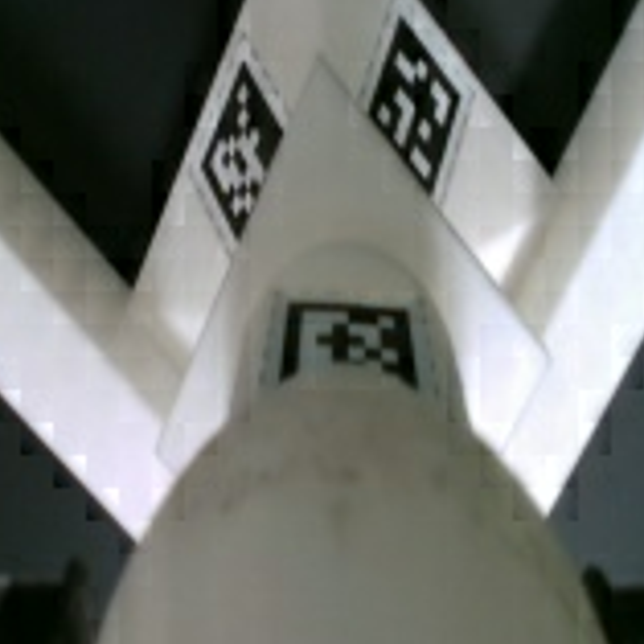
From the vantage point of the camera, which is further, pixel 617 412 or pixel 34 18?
pixel 617 412

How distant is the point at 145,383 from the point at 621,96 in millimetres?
132

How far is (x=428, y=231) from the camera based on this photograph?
0.408 ft

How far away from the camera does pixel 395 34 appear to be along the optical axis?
0.166m

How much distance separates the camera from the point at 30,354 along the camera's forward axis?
0.162 meters

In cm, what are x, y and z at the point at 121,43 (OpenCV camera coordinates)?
(-5.6, -4.4, 17.6)

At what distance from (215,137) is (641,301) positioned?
110 mm

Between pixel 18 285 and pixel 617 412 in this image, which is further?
pixel 617 412

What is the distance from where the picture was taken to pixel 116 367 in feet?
0.550

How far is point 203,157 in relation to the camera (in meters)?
0.174

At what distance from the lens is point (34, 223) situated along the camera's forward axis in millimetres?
175

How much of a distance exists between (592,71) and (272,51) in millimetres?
90

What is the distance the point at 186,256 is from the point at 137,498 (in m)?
0.039

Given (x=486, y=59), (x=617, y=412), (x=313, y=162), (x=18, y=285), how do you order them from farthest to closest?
(x=617, y=412) → (x=486, y=59) → (x=18, y=285) → (x=313, y=162)

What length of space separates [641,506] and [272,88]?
13.8cm

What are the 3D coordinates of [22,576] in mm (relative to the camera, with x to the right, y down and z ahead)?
(-96, 46, 206)

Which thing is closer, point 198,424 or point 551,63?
point 198,424

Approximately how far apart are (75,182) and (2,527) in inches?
2.74

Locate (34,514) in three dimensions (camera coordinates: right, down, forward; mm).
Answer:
(-91, 34, 202)

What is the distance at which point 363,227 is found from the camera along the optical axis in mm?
123

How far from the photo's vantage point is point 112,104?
0.180m

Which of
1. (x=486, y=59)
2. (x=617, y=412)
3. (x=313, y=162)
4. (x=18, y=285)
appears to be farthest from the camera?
(x=617, y=412)

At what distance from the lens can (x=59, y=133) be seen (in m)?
0.180
